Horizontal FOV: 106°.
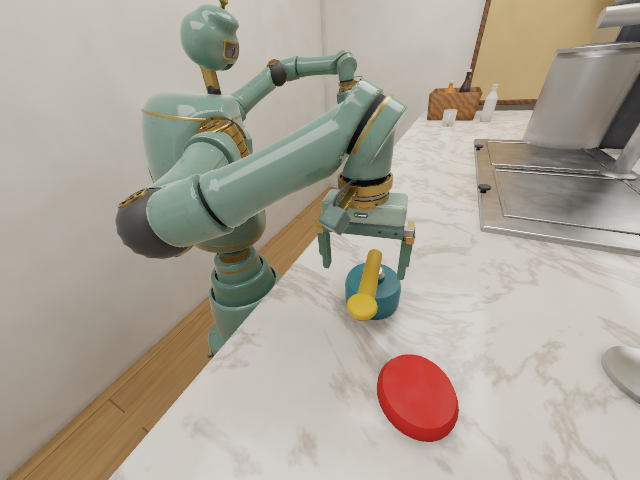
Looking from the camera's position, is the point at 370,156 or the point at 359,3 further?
the point at 359,3

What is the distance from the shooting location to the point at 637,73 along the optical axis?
0.900m

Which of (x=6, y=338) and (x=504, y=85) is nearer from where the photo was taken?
(x=6, y=338)

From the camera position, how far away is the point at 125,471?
0.277m

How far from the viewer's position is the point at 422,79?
7.373 ft

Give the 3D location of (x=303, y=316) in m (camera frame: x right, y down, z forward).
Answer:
(-0.030, 0.138, 0.437)

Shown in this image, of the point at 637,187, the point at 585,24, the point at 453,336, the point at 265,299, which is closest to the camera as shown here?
the point at 453,336

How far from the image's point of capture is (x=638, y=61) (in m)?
0.871

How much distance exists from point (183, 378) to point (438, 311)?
1.413 metres

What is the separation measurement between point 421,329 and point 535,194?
651 millimetres

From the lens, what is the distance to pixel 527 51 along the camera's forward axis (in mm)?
1823

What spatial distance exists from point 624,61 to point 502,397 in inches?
52.34

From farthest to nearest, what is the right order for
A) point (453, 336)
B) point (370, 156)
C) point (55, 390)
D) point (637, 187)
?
point (55, 390) > point (637, 187) > point (453, 336) > point (370, 156)

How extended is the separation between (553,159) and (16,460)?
8.291 ft

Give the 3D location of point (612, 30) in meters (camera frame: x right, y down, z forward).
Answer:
(1.139, -0.816, 0.942)

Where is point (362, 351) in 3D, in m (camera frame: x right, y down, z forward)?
(0.066, 0.173, 0.376)

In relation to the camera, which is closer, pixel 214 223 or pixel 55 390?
pixel 214 223

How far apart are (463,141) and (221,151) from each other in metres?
1.335

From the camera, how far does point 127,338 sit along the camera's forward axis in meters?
1.318

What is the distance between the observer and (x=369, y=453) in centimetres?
27.6

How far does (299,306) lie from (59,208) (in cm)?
116.4

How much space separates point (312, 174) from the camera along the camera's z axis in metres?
0.264

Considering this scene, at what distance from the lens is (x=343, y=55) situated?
0.904m
